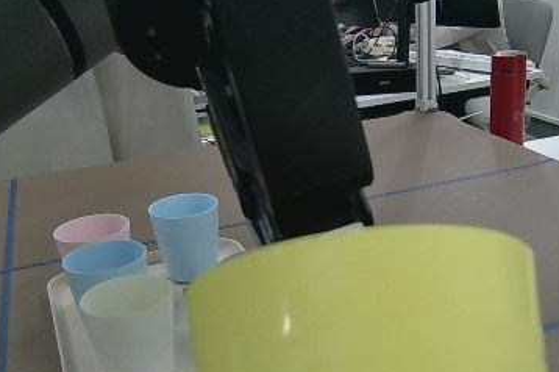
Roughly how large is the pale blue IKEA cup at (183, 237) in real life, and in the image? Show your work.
Real size ≈ 10.2 cm
Opposite edges: (183, 194), (183, 282)
Size in the image = 282 - 194 = 88 px
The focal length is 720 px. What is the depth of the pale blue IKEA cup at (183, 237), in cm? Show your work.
Depth = focal length · real size / size in the image = 720 · 10.2 / 88 = 83.5 cm
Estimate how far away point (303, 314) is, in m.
0.132
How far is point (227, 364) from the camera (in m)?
0.141
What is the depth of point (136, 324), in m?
0.585
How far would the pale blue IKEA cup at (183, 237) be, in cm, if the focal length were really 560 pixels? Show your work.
Depth = focal length · real size / size in the image = 560 · 10.2 / 88 = 64.9 cm
